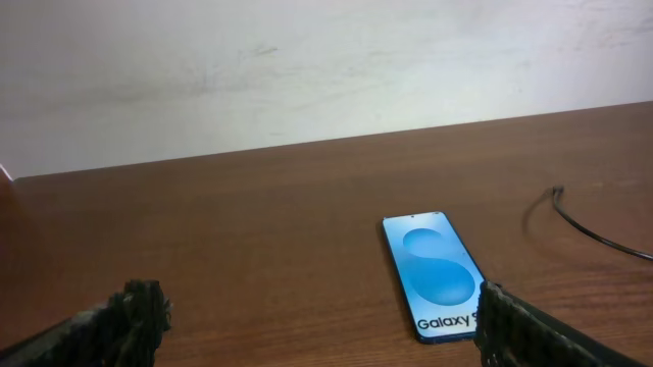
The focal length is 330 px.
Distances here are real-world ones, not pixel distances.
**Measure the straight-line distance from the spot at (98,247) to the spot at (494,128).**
646 millimeters

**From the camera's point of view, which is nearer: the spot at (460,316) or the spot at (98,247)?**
the spot at (460,316)

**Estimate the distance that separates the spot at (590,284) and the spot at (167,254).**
434 millimeters

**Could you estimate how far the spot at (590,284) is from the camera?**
291 millimeters

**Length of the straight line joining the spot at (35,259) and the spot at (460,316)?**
492 millimeters

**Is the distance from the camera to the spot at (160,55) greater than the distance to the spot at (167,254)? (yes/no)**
yes

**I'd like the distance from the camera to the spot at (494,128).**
598 millimeters

